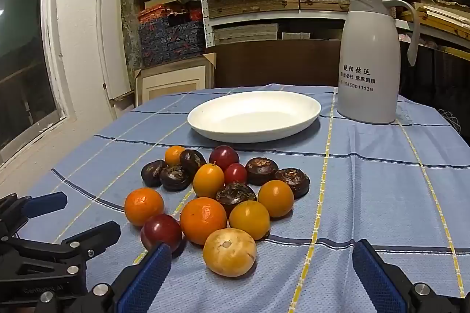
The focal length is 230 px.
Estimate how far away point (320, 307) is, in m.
0.145
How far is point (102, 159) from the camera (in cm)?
37.8
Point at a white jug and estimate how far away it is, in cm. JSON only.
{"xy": [369, 70], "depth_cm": 36.1}
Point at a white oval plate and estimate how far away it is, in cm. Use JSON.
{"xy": [264, 115], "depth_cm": 46.5}
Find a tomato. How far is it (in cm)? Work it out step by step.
Location: (249, 216)
Opposite edges: (233, 208), (269, 227)
Span in the image = √((269 - 233)² + (227 - 208)²) = 41 px
True span ≈ 3.6 cm
Depth = focal length × true span / span in the image = 230 × 3.6 / 41 = 20.2 cm
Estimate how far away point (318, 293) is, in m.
0.155
